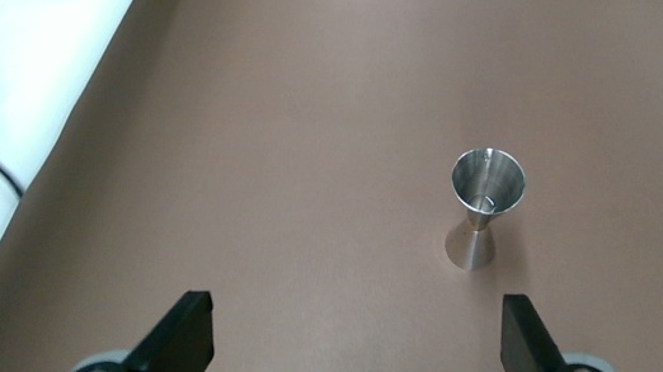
**Is the jigger at x=485, y=177 inside 50 centimeters of the manipulator's finger tips? (Y/N)**
Y

